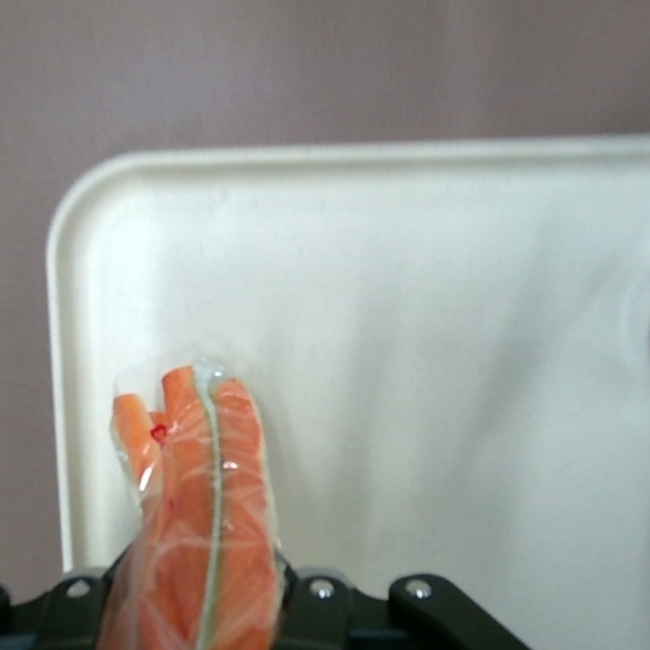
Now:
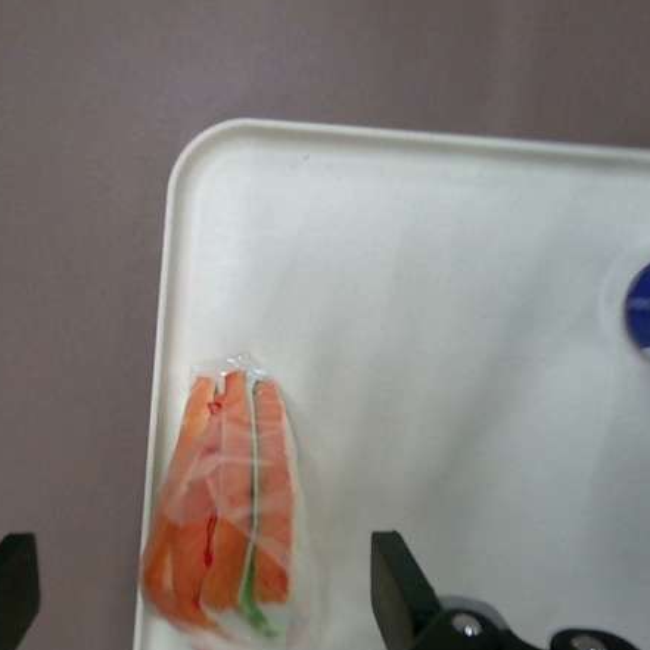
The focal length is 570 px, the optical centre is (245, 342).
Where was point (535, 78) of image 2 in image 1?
[500, 63]
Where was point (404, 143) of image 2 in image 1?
[347, 162]
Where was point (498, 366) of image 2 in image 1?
[506, 430]
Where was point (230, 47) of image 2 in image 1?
[109, 66]
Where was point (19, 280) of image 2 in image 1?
out of view
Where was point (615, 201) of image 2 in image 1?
[621, 204]
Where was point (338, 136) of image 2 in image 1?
[261, 163]
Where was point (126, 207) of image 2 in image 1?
[1, 284]
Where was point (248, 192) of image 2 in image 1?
[155, 247]
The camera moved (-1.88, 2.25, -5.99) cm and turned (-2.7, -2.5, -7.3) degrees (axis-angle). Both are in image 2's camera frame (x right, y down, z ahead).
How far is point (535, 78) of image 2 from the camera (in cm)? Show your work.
In image 1: (500, 63)
Lens distortion: small
With the camera's turn undone = (500, 63) rotated by (2.7, 2.5, 7.3) degrees = (574, 60)
Disparity in x = 574 - 535 = 39 px
Pixels from centre = 574 - 245 = 329 px
Depth = (focal length * move right - pixels from centre * move ahead) / disparity = (570 * (-1.88) - 329 * (-5.99)) / 39 = (-1071.6 - (-1970.71)) / 39 = 899.11 / 39 = 23.1 cm
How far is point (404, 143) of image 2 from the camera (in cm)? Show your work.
In image 1: (347, 162)
Lens distortion: small
With the camera's turn undone = (347, 162) rotated by (2.7, 2.5, 7.3) degrees = (399, 147)
Disparity in x = 399 - 404 = -5 px, too small to triangulate
Depth by eye ≈ 24.5 cm
